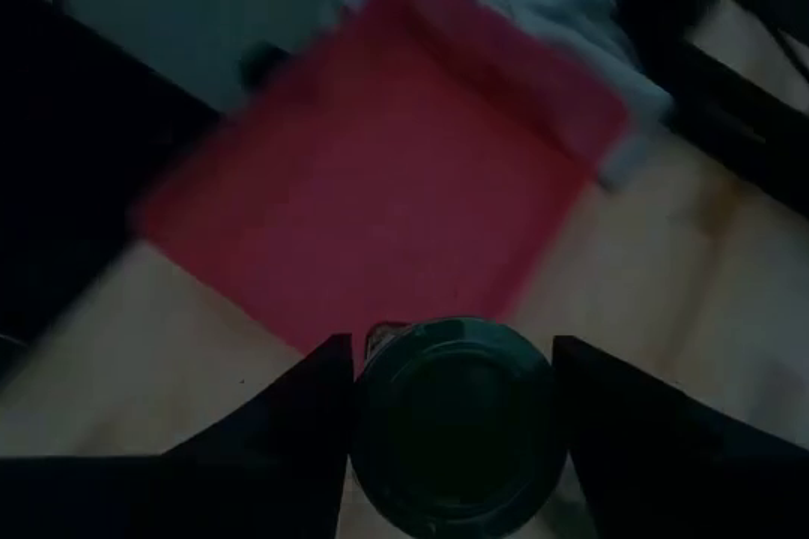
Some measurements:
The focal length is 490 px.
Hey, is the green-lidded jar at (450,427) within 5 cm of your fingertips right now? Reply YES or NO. YES
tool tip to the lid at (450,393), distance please 16 mm
